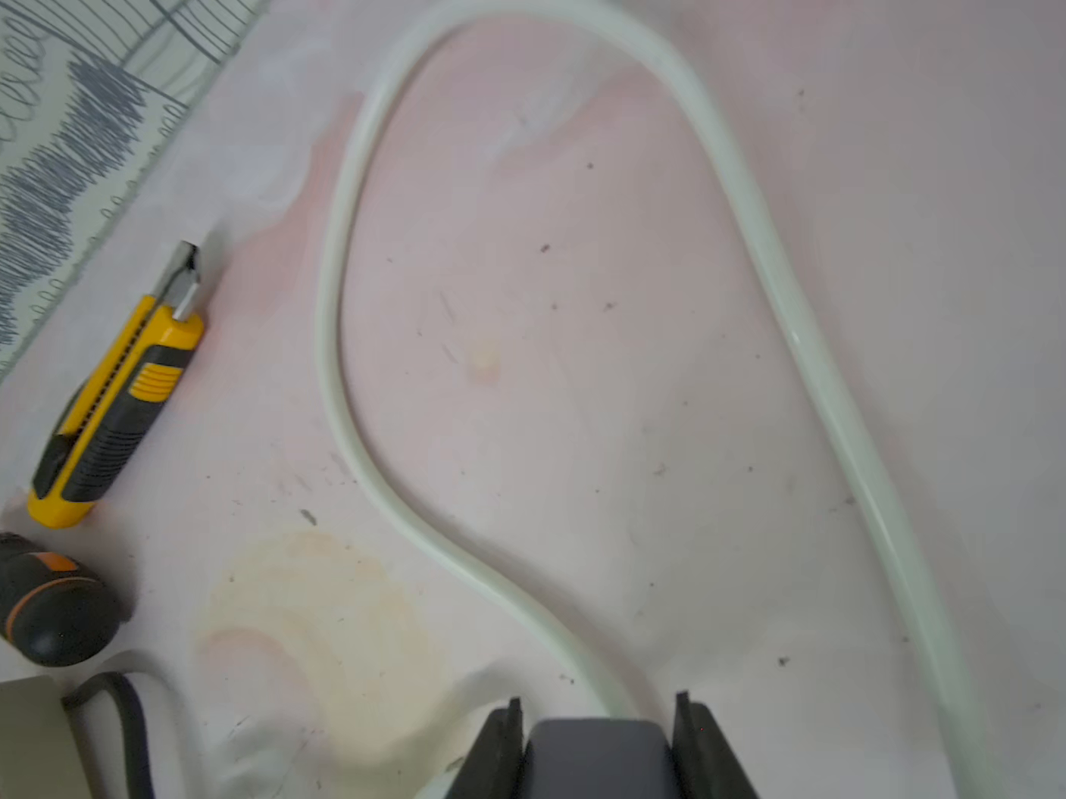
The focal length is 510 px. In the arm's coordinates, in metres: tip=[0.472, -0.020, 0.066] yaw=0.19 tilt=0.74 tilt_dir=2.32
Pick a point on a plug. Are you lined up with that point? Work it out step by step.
Plug: at (598, 786)
Spot straight below the gripper: (593, 735)
Gap right in the image ~ 0.007 m
Gap up in the image ~ -0.001 m
Image right, in the arm's axes = (cos(yaw), sin(yaw)) = (cos(0.19), sin(0.19)) = (0.982, 0.189)
Image up, in the arm's axes = (-sin(yaw), cos(yaw)) = (-0.189, 0.982)
Move = gap right * image right + gap up * image up = 0.007 * (0.982, 0.189) + (-0.001) * (-0.189, 0.982) = (0.007, 0.000) m
New position = tip + move = (0.472, -0.020) + (0.007, 0.000) = (0.479, -0.020) m
Distance to move = sqrt(0.007**2 + 0.000**2) = 0.007 m
Lined up (within 0.02 m)? 0.007 < 0.02, so yes
